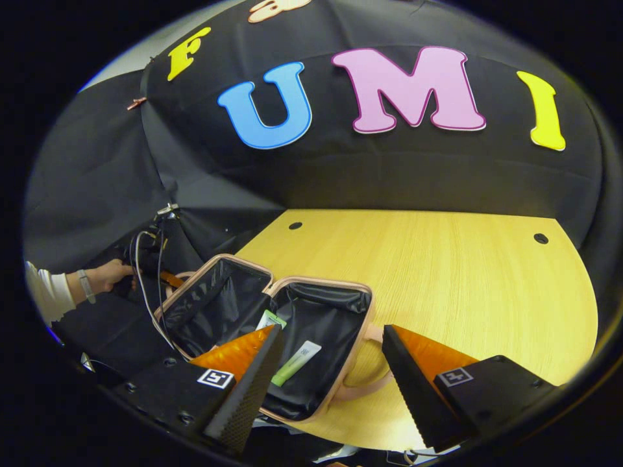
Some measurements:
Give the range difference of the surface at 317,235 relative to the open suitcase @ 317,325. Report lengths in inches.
13.2 in.
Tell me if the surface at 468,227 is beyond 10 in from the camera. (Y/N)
Y.
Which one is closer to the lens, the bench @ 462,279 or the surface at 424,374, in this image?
The surface at 424,374.
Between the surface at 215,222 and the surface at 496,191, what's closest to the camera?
The surface at 496,191.
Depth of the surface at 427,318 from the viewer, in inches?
13.2 in.
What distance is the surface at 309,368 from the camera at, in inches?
11.3 in.
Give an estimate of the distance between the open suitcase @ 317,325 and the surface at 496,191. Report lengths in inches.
25.4 in.
